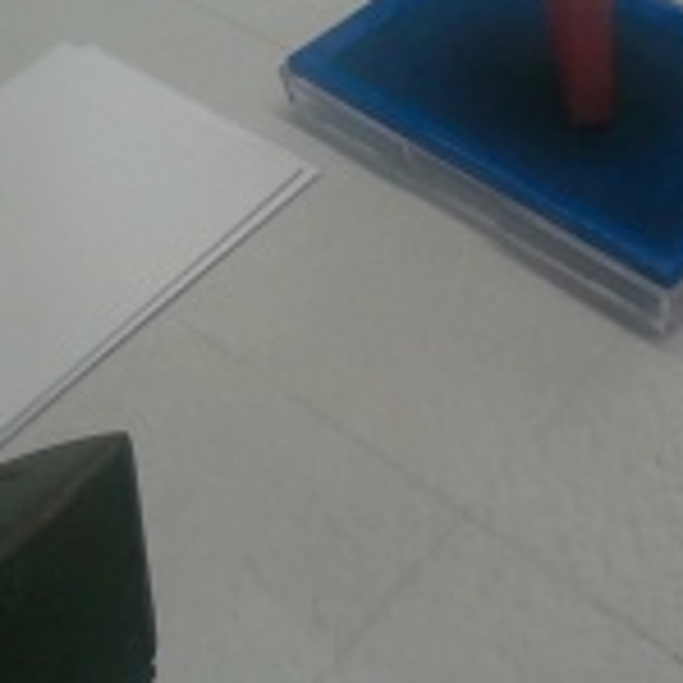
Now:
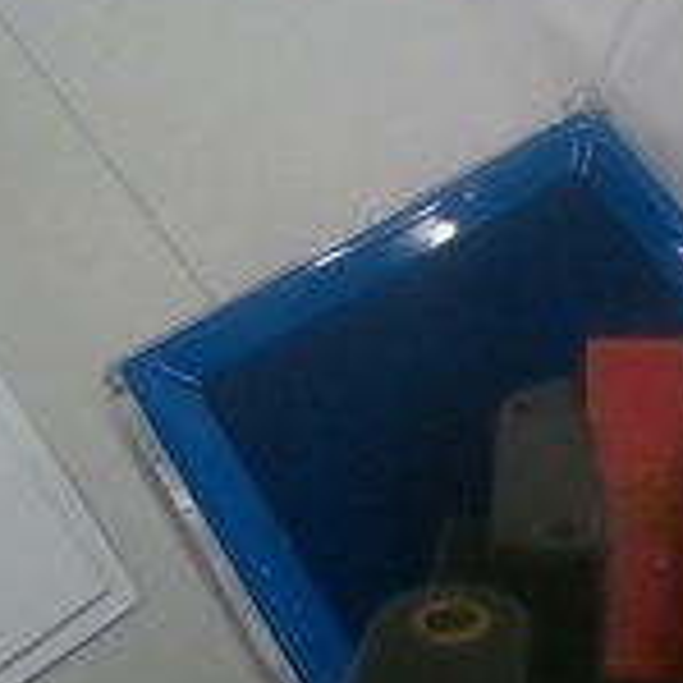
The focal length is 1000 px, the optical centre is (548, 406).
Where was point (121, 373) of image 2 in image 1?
[287, 66]
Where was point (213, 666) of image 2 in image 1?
[365, 187]
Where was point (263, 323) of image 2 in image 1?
[351, 30]
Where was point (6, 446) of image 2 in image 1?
[227, 135]
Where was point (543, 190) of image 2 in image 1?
out of view
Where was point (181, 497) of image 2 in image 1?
[333, 100]
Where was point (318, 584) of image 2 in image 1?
[412, 108]
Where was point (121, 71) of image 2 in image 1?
out of view
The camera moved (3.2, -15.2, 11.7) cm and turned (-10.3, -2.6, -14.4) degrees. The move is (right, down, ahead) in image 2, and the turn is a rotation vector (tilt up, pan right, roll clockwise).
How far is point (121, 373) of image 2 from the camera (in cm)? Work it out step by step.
Match in image 1: (287, 66)
Lens distortion: small
Corrected for the turn = (287, 66) rotated by (10.3, 2.6, 14.4) degrees = (437, -199)
Disparity in y = -199 - 373 = -572 px
Pixels from centre = -199 - 406 = -605 px
Depth = (focal length · move down - pixels from centre · move ahead) / disparity = (1000 · (-15.2) - (-605) · 11.7) / (-572) = (-15200 - (-7078.5)) / (-572) = -8121.5 / (-572) = 14.2 cm
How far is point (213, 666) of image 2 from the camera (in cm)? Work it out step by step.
Match in image 1: (365, 187)
Lens distortion: small
Corrected for the turn = (365, 187) rotated by (10.3, 2.6, 14.4) degrees = (488, -44)
Disparity in y = -44 - 666 = -710 px
Pixels from centre = -44 - 406 = -450 px
Depth = (focal length · move down - pixels from centre · move ahead) / disparity = (1000 · (-15.2) - (-450) · 11.7) / (-710) = (-15200 - (-5265)) / (-710) = -9935 / (-710) = 14.0 cm
